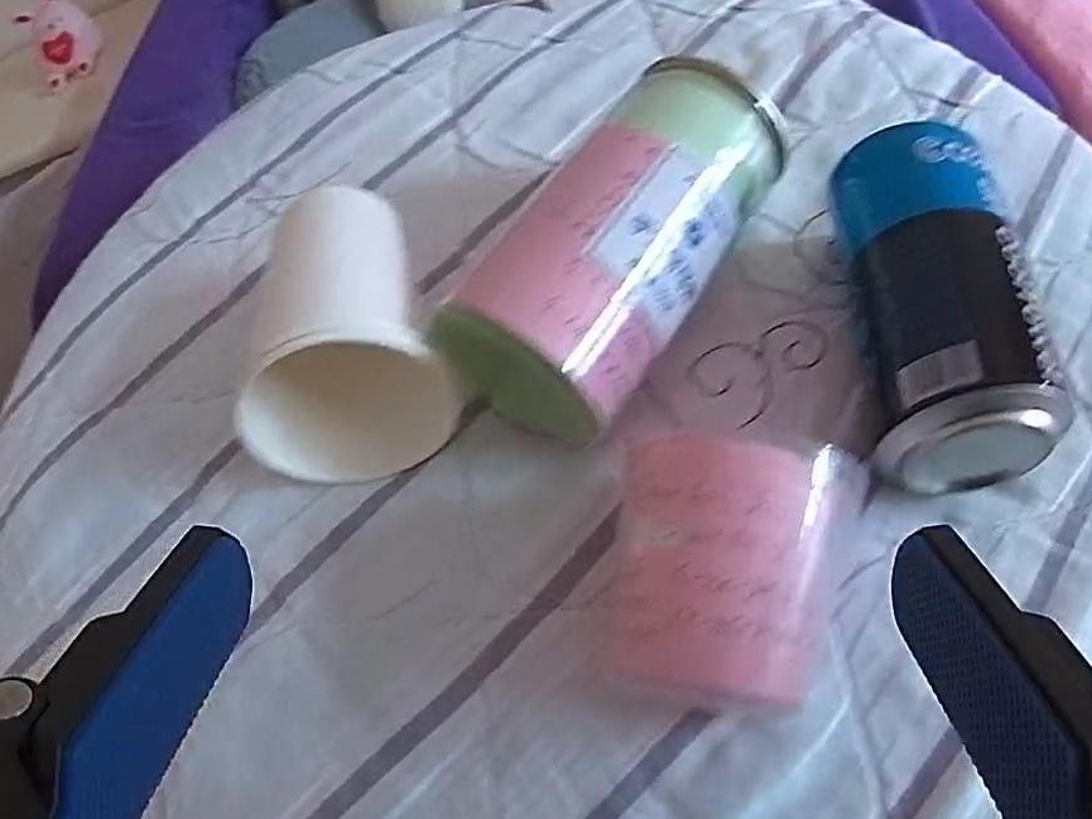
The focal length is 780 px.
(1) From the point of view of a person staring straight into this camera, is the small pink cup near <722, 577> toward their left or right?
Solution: Left
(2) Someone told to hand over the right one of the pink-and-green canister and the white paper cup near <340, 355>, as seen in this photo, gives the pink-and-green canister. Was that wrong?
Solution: No
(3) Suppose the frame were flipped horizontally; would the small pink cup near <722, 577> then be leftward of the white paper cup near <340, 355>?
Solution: Yes
